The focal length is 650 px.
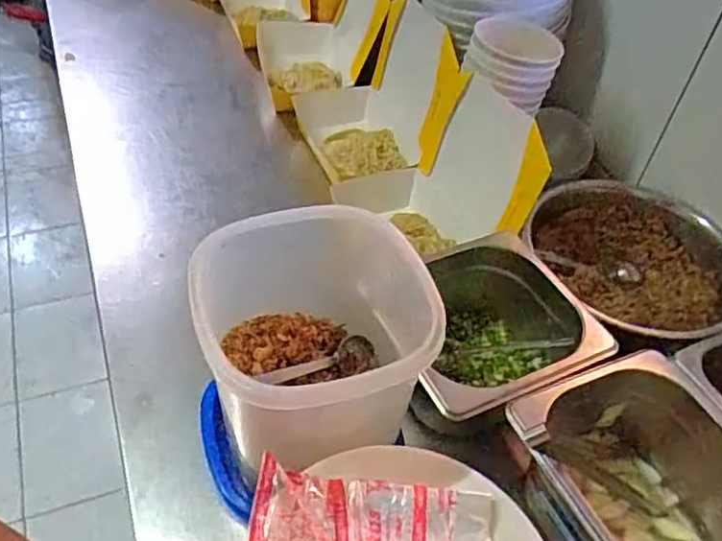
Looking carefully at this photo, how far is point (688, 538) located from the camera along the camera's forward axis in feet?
1.764

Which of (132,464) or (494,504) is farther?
(132,464)

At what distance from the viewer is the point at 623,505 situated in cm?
54.8

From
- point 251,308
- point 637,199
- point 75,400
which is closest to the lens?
point 251,308

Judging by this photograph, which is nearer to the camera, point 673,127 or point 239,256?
point 239,256

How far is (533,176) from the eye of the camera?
630 millimetres

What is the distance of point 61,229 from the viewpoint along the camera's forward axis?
1.902 meters

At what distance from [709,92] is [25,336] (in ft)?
5.283

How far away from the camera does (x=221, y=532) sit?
51.6 cm

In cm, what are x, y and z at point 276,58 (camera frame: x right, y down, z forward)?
(-14.4, -35.7, 109.6)

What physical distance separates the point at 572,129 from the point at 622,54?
105 mm

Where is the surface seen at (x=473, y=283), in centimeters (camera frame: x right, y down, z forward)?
(11.1, 1.3, 64.8)

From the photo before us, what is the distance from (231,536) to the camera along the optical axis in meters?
0.515

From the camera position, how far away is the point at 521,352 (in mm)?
642

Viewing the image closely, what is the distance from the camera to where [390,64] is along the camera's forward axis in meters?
0.900

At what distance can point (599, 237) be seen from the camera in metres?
0.710

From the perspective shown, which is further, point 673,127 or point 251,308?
point 673,127

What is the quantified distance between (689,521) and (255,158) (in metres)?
0.615

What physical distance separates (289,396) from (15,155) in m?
2.250

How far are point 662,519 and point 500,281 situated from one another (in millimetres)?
245

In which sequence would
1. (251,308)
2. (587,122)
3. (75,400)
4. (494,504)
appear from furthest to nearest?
(75,400)
(587,122)
(251,308)
(494,504)

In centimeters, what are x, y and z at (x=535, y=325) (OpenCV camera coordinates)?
(17.5, 5.5, 66.2)

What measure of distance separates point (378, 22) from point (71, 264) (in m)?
1.326
